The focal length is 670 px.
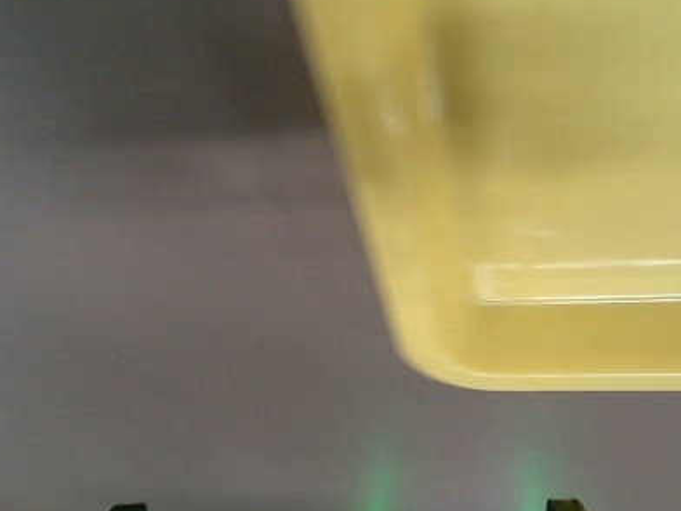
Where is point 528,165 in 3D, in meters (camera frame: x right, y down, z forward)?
(0.062, -0.029, 0.217)

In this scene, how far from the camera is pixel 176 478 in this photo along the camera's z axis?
497mm

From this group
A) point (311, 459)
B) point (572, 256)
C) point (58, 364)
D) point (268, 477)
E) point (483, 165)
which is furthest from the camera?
point (268, 477)

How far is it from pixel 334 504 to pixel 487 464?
14.6 centimetres

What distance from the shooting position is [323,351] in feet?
1.07

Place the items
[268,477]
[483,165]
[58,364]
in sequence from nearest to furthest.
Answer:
[483,165]
[58,364]
[268,477]

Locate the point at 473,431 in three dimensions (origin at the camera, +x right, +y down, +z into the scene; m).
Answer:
(0.076, 0.101, 0.377)

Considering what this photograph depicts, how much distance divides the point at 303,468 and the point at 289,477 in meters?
0.02

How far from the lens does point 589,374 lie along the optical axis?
0.860ft

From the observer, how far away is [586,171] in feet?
0.71

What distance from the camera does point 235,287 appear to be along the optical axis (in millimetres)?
294

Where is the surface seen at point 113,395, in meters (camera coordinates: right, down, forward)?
(-0.130, 0.081, 0.396)

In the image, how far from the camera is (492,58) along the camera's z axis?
0.19m

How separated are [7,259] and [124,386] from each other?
0.11m

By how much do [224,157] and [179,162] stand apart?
1.7cm

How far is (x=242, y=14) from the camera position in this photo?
7.41 inches

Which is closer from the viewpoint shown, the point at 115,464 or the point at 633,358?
the point at 633,358

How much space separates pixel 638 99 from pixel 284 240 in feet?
0.45

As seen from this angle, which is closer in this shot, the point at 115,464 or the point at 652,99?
the point at 652,99

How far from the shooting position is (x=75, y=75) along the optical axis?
21.4cm

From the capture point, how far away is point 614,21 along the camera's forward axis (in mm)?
173

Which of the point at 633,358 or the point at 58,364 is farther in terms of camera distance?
the point at 58,364

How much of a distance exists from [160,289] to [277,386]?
0.09 m
